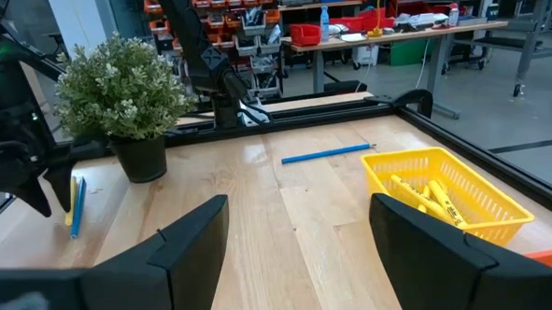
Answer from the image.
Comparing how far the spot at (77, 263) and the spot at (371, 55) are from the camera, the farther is the spot at (371, 55).
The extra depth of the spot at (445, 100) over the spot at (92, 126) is 290.9 cm.
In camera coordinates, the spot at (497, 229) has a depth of 27.5 cm.
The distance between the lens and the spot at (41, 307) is 3.5 cm.
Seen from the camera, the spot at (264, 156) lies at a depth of 54.5 cm.
